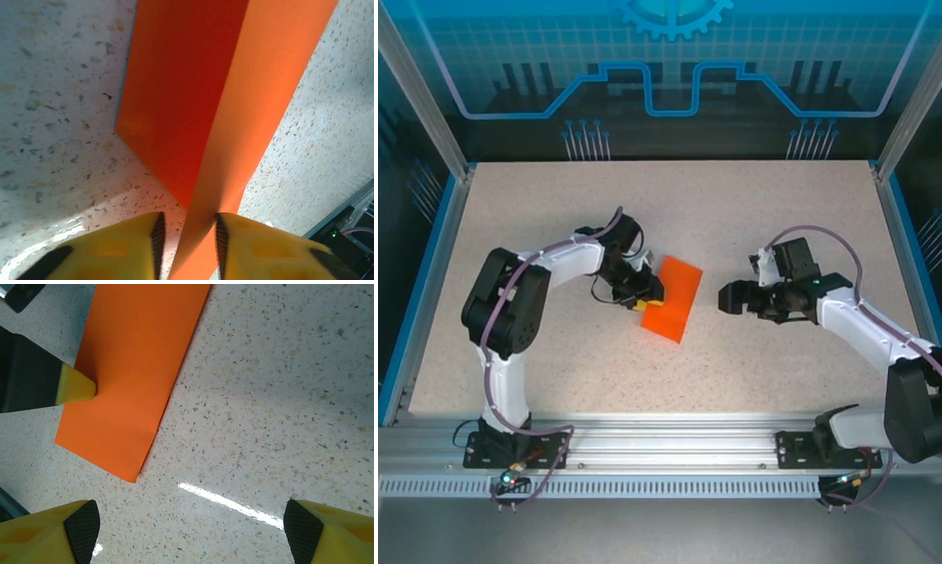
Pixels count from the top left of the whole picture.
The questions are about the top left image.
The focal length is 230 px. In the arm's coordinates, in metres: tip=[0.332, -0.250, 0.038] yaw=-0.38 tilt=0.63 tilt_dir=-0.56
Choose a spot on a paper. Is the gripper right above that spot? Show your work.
Paper: pixel (187, 87)
Spot straight below the gripper: (190, 223)
Error right in the picture ≈ 0.000 m
Error up in the picture ≈ 0.057 m
Picture right, in the arm's axes = (cos(yaw), sin(yaw)) = (cos(-0.38), sin(-0.38)) = (0.929, -0.371)
Picture up, in the arm's axes = (-sin(yaw), cos(yaw)) = (0.371, 0.929)
Move = error right × picture right + error up × picture up = 0.000 × (0.929, -0.371) + 0.057 × (0.371, 0.929) = (0.021, 0.053) m
Target = tip + move = (0.332, -0.250) + (0.021, 0.053) = (0.353, -0.197) m
Length of the move = √(0.021² + 0.053²) = 0.057 m
Lined up (within 0.02 m)? 0.057 ≥ 0.02, so no
